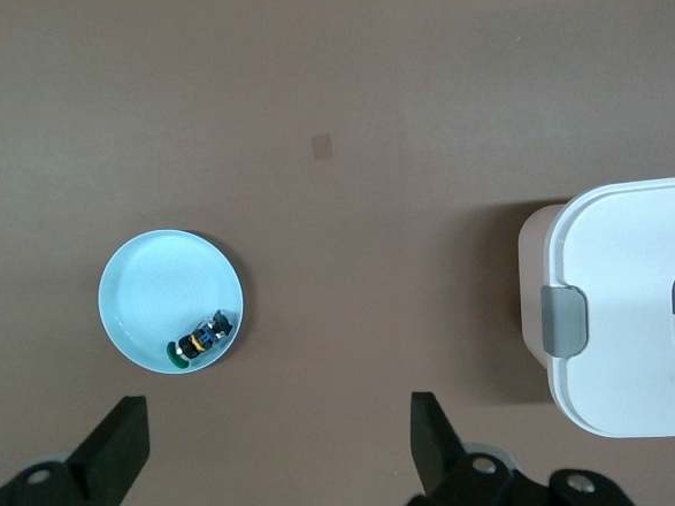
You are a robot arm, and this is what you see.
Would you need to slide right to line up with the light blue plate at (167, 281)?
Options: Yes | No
No
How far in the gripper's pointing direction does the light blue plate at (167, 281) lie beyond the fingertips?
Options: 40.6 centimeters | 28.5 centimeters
40.6 centimeters
